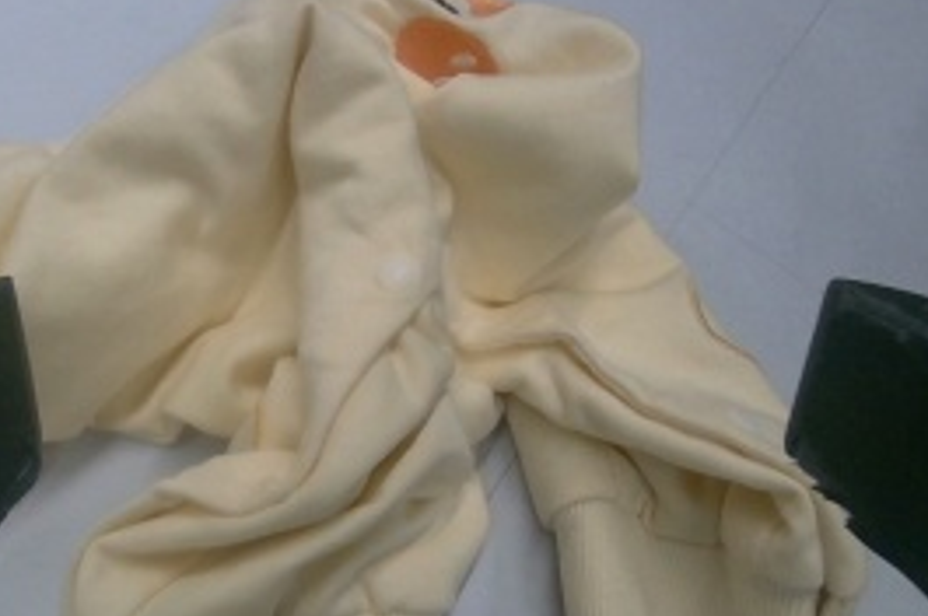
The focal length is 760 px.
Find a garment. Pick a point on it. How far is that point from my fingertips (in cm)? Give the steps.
Where the fingertips would meet: at (397, 342), depth ≈ 10.8 cm
Garment: at (341, 264), depth ≈ 17.3 cm
Forward = object depth − fingertip depth = 17.3 − 10.8 = 6.5 cm
Right of the fingertips ≈ -1.0 cm
Down from the fingertips ≈ -2.1 cm
Distance = √(forward² + right² + down²) = √(6.5² + (-1.0)² + (-2.1)²) = 6.9 cm
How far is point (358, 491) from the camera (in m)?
0.159
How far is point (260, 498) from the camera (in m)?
0.157
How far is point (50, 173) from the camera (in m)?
0.178
